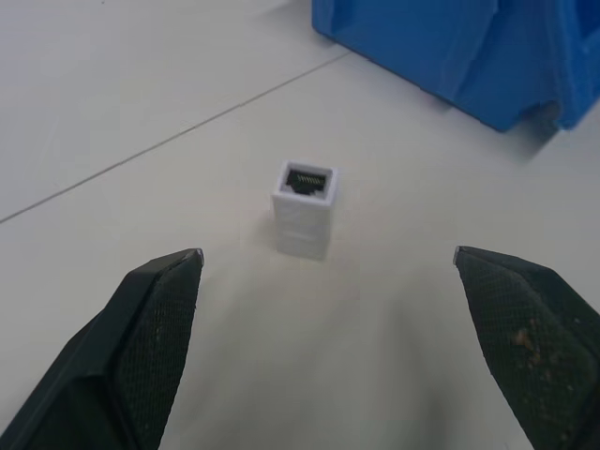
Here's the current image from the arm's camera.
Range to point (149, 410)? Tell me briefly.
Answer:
6.6 cm or so.
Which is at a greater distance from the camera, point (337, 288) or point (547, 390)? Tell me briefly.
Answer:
That's point (337, 288).
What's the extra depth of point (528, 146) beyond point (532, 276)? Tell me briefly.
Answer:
About 11.3 cm further away.
